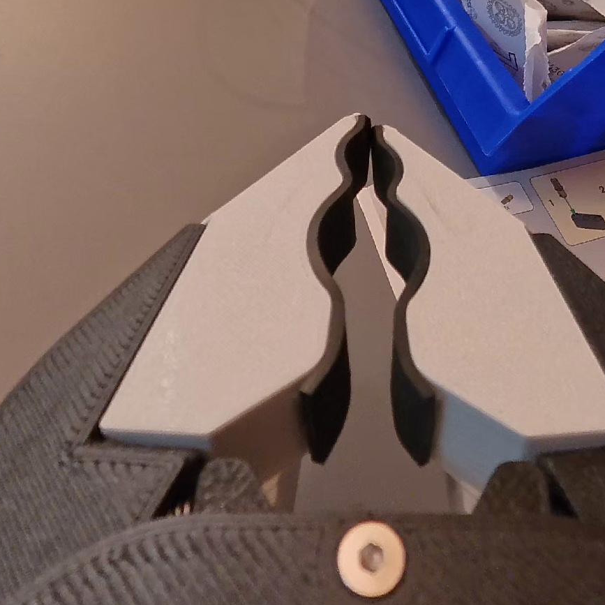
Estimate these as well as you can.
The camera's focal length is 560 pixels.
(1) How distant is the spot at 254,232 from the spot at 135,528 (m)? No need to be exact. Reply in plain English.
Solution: The spot at 135,528 and the spot at 254,232 are 0.05 meters apart.
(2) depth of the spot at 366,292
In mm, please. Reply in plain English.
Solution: From the viewpoint of this photo, the spot at 366,292 is 210 millimeters away.
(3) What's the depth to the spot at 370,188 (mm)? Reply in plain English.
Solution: Along the camera's viewing axis, the spot at 370,188 is 234 millimeters out.
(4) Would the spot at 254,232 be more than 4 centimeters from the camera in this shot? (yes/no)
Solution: yes
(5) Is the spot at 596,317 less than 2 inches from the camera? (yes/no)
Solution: no
